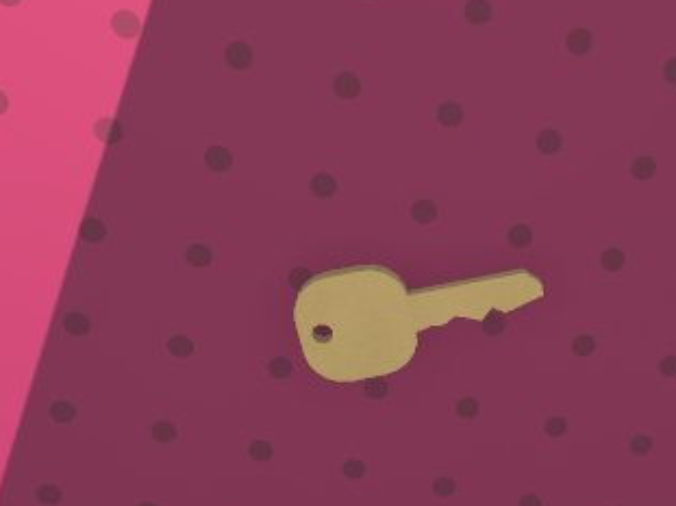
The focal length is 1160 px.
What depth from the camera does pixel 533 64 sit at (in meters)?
0.213

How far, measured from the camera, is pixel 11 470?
0.802 ft

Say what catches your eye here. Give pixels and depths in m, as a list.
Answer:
- key [390,315]: 0.226 m

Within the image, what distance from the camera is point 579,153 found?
21.8 cm

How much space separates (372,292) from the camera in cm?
22.5

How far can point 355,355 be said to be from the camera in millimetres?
229

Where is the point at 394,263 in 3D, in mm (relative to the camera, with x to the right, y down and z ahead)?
(11, 2, 227)

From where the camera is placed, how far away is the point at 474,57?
8.39 inches

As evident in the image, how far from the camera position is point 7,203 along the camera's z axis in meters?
0.226

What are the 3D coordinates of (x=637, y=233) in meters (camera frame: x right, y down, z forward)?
(0.058, -0.004, 0.222)

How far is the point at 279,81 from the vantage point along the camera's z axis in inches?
8.52
